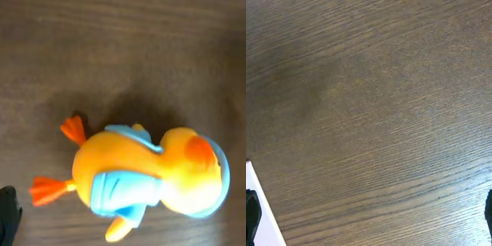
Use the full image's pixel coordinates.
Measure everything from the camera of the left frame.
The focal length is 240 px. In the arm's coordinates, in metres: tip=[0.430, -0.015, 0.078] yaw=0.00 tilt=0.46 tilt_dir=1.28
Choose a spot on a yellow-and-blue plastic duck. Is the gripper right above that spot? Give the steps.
Yellow-and-blue plastic duck: at (154, 175)
Spot straight below the gripper: (124, 172)
Error right in the picture ≈ 0.018 m
Error up in the picture ≈ -0.004 m
Picture right, in the arm's axes = (cos(yaw), sin(yaw)) = (cos(0.00), sin(0.00)) = (1.000, 0.000)
Picture up, in the arm's axes = (-sin(yaw), cos(yaw)) = (0.000, 1.000)
Move = error right × picture right + error up × picture up = 0.018 × (1.000, 0.000) + (-0.004) × (0.000, 1.000) = (0.018, -0.004) m
Target = tip + move = (0.430, -0.015) + (0.018, -0.004) = (0.448, -0.019) m
Distance to move = √(0.018² + (-0.004)²) = 0.018 m
Lined up (within 0.02 m)? 0.018 < 0.02, so yes
